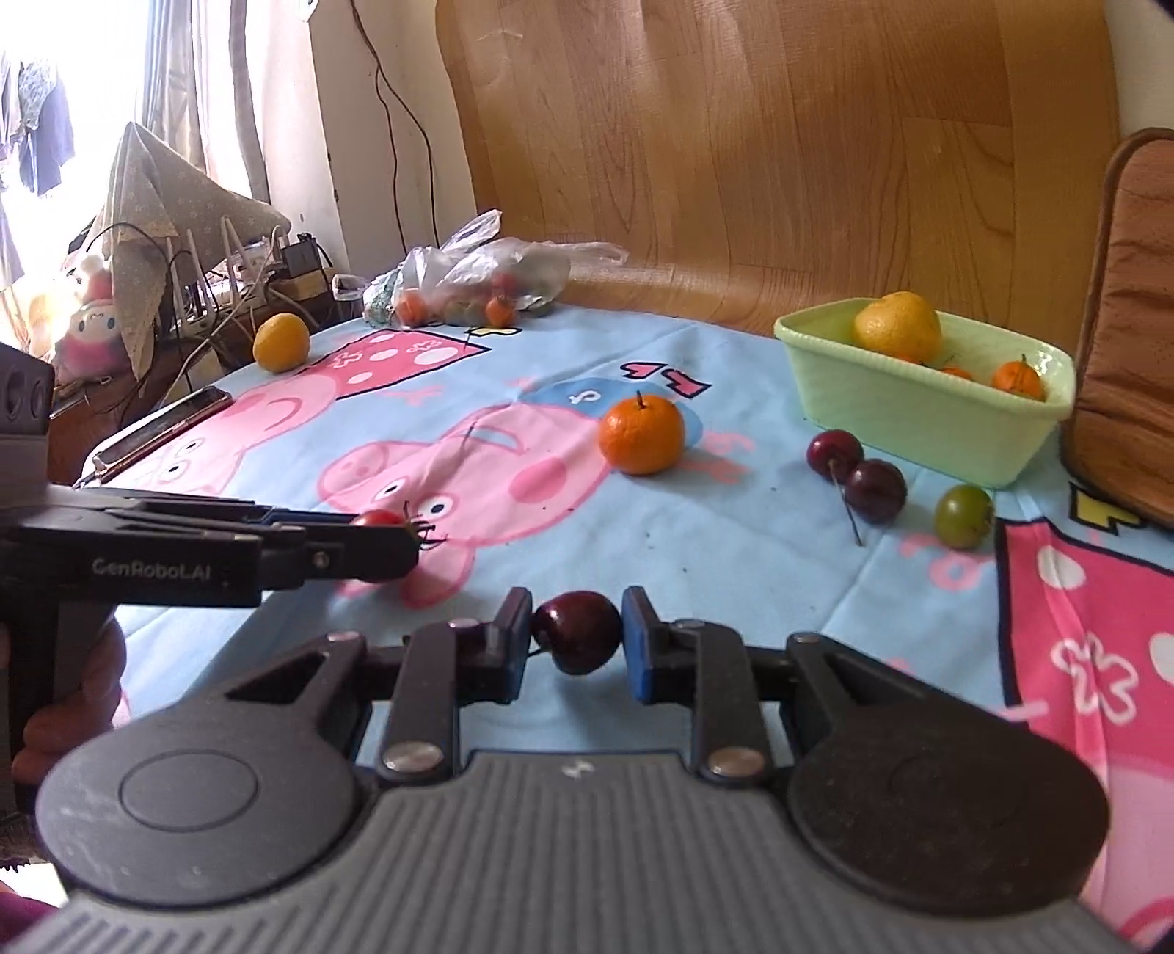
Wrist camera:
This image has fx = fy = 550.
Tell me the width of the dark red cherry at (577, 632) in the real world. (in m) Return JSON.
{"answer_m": 0.021}
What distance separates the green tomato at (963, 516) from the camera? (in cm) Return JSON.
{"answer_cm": 17.5}
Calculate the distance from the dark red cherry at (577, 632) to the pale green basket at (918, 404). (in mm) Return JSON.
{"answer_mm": 198}
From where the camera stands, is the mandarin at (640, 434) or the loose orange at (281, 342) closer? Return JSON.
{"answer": "mandarin"}
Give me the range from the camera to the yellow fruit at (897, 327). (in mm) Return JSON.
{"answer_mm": 293}
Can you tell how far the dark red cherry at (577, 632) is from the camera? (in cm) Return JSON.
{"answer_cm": 13.4}
